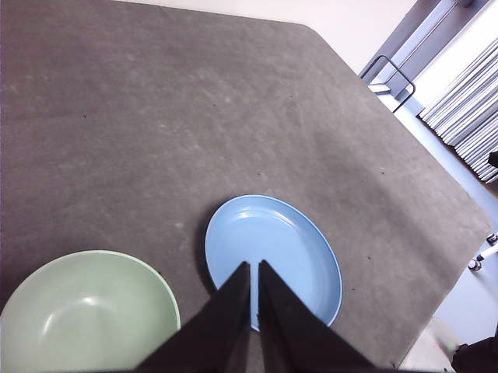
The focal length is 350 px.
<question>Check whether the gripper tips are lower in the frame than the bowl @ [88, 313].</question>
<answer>No.</answer>
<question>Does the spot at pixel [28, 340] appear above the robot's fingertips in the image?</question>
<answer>No.</answer>
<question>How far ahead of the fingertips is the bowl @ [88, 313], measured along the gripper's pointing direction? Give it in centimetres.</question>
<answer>Roughly 16.4 centimetres.</answer>
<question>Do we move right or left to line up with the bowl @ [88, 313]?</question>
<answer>Left.</answer>
